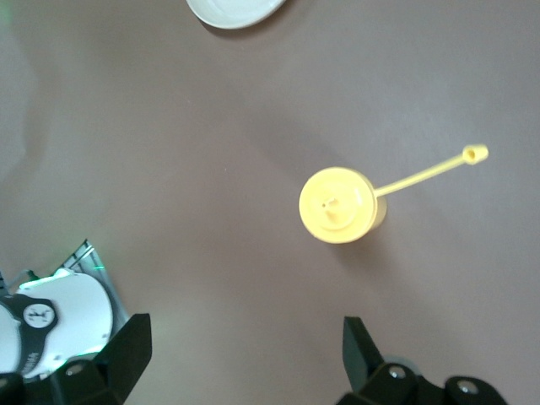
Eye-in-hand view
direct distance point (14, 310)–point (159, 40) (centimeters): 47.0
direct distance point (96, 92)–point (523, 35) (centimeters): 65.0
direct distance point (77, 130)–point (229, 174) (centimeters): 35.3
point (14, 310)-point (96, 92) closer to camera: point (14, 310)
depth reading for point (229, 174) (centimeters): 49.2
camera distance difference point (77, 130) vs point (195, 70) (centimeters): 10.8
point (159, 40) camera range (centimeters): 54.6
